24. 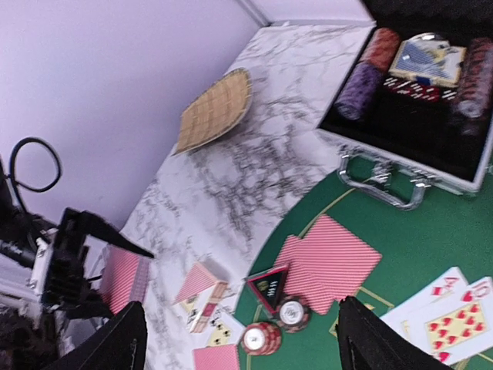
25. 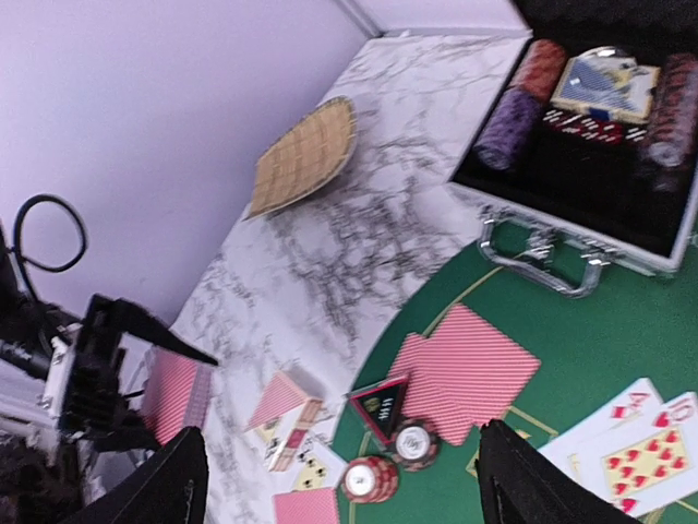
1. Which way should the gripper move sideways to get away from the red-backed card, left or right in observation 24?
left
